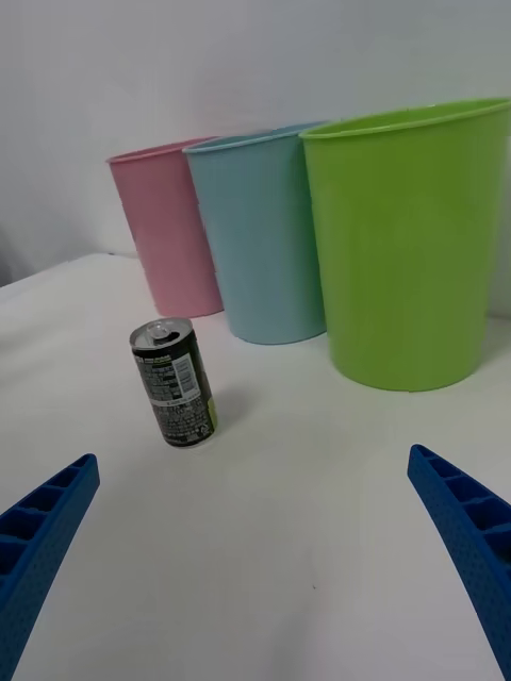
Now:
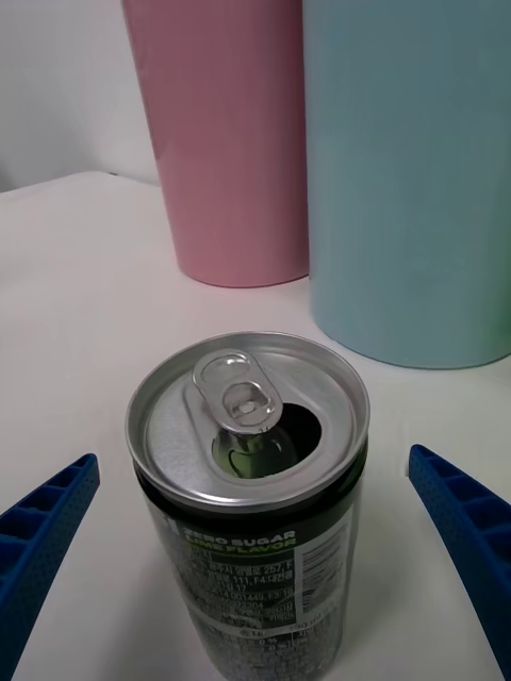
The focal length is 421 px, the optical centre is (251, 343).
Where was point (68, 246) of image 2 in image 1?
[87, 305]
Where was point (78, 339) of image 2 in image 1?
[101, 353]
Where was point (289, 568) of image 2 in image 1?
[173, 370]
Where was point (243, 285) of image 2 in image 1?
[193, 316]
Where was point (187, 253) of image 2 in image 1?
[160, 301]
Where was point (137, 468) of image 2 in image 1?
[133, 349]
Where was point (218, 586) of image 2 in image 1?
[157, 381]
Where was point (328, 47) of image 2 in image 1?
[203, 208]
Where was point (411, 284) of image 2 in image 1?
[258, 302]
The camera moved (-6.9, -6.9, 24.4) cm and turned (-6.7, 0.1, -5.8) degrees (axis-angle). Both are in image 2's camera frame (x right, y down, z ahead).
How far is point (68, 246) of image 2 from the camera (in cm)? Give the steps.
Same point in image 1: (87, 305)
Lens distortion: small
Without the rotation = (87, 305) rotated by (6.7, -0.1, 5.8) degrees = (90, 238)
Shift in x = 90 - 68 = 22 px
Pixels from centre = 90 - 251 = -161 px
Depth = (focal length * move right - pixels from centre * move ahead) / shift = (421 * (-6.9) - (-161) * 24.4) / 22 = (-2904.9 - (-3928.4)) / 22 = 1023.5 / 22 = 46.5 cm
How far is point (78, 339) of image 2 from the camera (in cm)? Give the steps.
Same point in image 1: (101, 353)
Lens distortion: small
Without the rotation = (101, 353) rotated by (6.7, -0.1, 5.8) degrees = (101, 288)
Shift in y = 288 - 339 = -51 px
Pixels from centre = 288 - 343 = -55 px
Depth = (focal length * move down - pixels from centre * move ahead) / shift = (421 * (-6.9) - (-55) * 24.4) / (-51) = (-2904.9 - (-1342)) / (-51) = -1562.9 / (-51) = 30.6 cm
